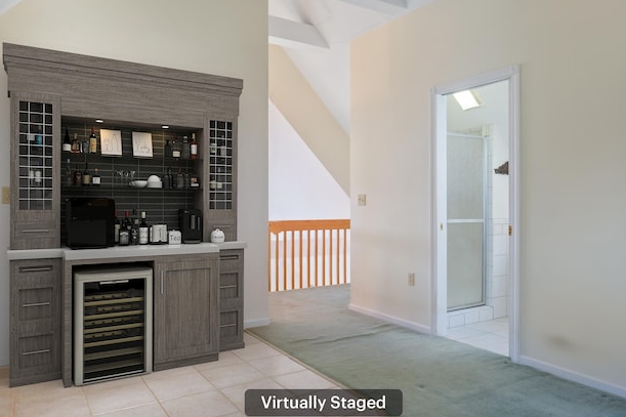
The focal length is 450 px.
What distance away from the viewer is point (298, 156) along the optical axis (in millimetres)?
7520

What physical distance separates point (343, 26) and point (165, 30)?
81.2 inches

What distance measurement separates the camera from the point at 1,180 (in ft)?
10.8

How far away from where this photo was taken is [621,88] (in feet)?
9.29

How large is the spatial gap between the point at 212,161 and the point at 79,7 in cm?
157

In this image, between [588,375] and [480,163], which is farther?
[480,163]

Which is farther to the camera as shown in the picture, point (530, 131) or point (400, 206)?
point (400, 206)

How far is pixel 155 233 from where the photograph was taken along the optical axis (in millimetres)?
3626

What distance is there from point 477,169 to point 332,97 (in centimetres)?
278

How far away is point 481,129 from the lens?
4.84m

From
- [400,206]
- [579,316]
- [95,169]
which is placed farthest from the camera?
[400,206]

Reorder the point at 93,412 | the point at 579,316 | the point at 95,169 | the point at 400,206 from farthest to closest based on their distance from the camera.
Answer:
the point at 400,206 > the point at 95,169 > the point at 579,316 > the point at 93,412

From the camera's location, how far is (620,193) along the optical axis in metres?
2.85

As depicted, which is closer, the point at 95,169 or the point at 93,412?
the point at 93,412

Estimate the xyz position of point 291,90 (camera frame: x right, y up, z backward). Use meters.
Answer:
(-0.34, 1.84, -7.10)

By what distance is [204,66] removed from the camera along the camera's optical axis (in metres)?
4.11

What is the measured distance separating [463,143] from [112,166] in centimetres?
337

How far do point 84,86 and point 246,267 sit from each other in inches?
83.5

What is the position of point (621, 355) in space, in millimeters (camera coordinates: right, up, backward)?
(1908, -907, -2842)

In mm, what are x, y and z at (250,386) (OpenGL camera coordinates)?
(-411, -1172, -2988)

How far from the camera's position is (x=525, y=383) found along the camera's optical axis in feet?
9.97

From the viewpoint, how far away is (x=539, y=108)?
3.28m

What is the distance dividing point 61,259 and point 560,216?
344cm
